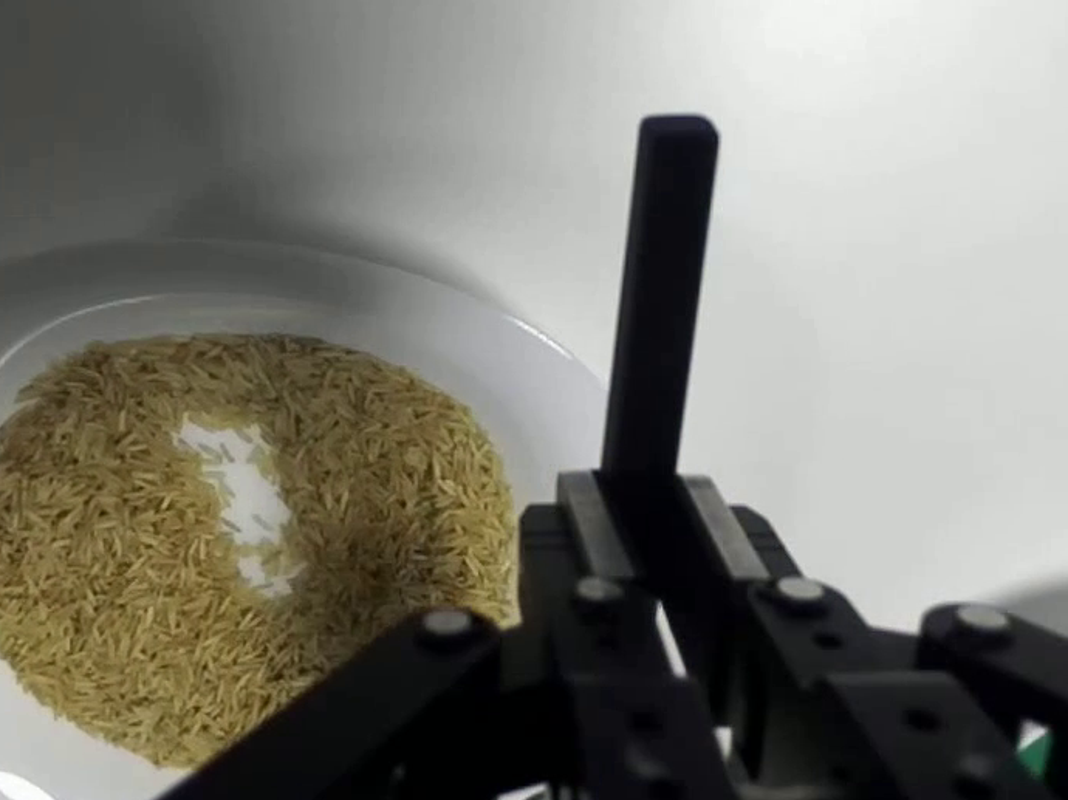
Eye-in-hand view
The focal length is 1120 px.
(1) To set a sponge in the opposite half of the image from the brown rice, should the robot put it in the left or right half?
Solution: right
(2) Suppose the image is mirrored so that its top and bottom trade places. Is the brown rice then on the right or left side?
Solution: left
